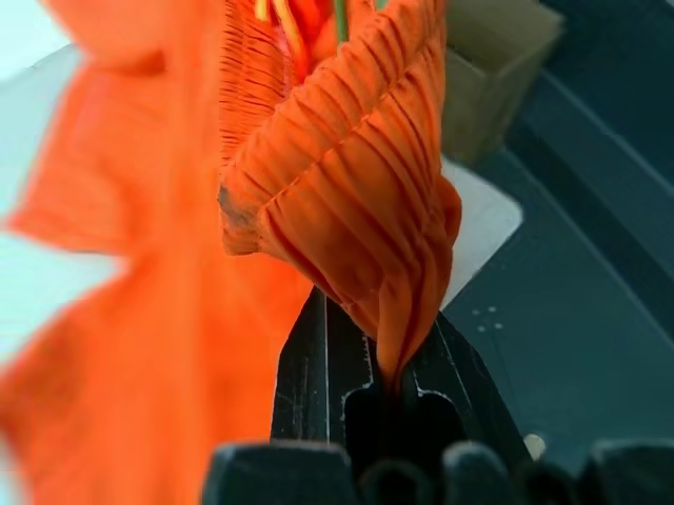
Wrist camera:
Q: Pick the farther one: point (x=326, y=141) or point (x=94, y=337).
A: Point (x=94, y=337).
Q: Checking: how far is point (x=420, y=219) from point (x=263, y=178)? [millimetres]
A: 24 mm.
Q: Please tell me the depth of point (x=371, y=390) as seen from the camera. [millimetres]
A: 58 mm.
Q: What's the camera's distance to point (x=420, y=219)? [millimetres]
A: 62 mm.
